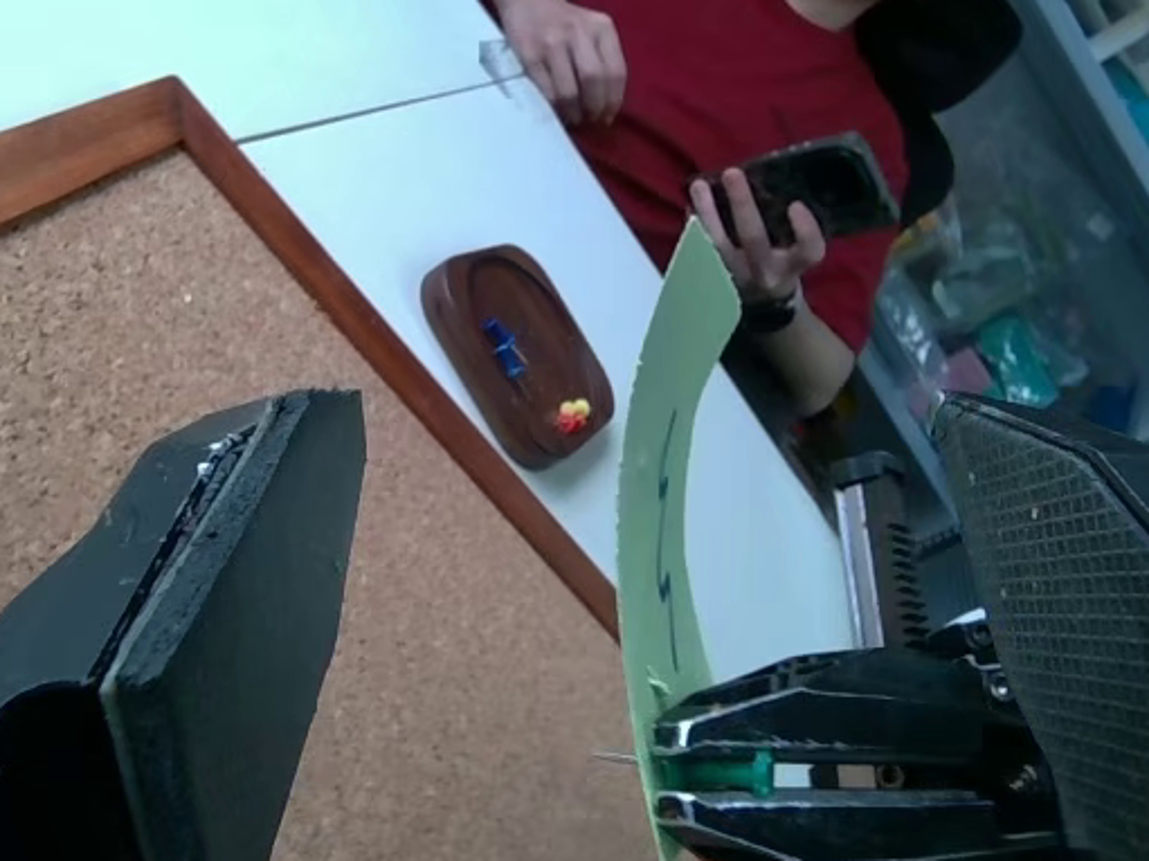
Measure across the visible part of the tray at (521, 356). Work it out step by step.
Physical span ≈ 8.9 cm
Endpoints: (460, 254), (577, 449)
Span in the image = √((577 − 460)² + (449 − 254)²) = 227 px
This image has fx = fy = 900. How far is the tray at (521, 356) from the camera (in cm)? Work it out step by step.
Distance = focal length × physical span / span in the image = 900 × 8.9 / 227 = 35.3 cm
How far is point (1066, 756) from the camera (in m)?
0.078
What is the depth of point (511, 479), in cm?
30.0
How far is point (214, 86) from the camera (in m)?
0.284
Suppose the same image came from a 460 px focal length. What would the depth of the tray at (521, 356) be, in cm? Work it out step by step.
Distance = focal length × physical span / span in the image = 460 × 8.9 / 227 = 18.0 cm
